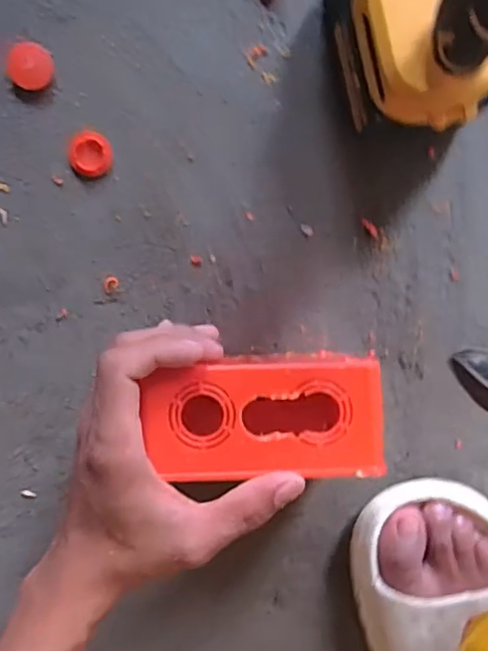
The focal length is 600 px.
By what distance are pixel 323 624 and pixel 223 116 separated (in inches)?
14.16

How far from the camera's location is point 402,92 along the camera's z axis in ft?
1.048

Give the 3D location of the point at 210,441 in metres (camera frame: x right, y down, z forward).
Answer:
(-0.016, 0.057, 0.291)

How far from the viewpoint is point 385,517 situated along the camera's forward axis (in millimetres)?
387

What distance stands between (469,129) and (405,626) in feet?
1.056

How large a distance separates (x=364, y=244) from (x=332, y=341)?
6.9 cm

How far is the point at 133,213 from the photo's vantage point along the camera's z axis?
0.401 m

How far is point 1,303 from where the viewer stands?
1.318 feet

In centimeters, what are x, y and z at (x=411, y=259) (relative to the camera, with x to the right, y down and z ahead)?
(11.3, -4.4, 40.5)

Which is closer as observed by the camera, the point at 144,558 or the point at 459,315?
the point at 144,558

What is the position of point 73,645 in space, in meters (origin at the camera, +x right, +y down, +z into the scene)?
(-0.081, 0.152, 0.279)

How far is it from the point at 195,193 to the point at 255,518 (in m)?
0.217

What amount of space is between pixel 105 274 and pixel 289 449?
188 millimetres

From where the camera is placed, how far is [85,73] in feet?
1.264

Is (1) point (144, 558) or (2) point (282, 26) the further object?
(2) point (282, 26)

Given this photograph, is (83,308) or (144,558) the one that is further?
(83,308)

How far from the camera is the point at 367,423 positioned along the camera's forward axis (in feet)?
0.952

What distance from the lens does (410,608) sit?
0.364 m

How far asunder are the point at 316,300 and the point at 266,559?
188mm

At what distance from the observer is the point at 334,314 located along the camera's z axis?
0.410m

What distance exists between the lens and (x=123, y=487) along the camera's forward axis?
10.65 inches
